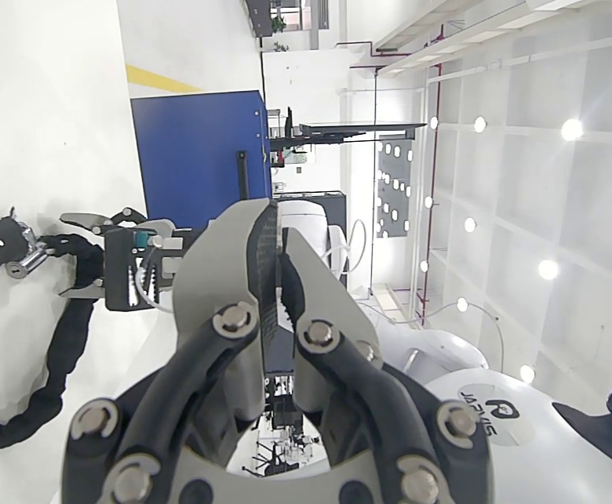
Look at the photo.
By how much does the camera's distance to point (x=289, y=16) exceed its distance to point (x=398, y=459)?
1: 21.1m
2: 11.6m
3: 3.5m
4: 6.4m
4
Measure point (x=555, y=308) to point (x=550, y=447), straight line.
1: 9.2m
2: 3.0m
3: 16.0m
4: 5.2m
4
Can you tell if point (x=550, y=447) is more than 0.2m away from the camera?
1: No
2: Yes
2
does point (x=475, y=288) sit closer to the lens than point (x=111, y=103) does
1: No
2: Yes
1
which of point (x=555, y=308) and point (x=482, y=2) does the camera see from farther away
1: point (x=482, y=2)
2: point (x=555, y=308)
1
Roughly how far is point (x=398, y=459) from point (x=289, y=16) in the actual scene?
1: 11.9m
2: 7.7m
2
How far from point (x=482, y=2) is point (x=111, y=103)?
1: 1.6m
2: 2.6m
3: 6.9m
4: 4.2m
3
